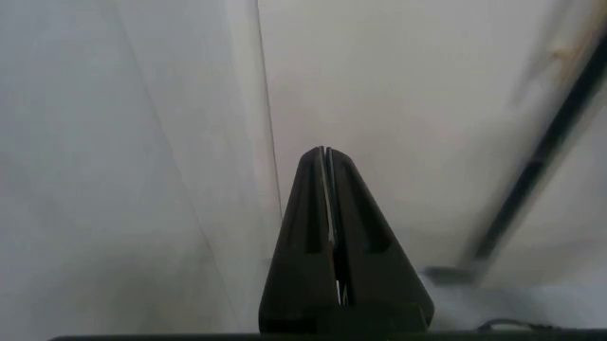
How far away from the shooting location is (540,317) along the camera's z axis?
73.2 cm

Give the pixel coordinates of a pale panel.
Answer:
[142, 142]
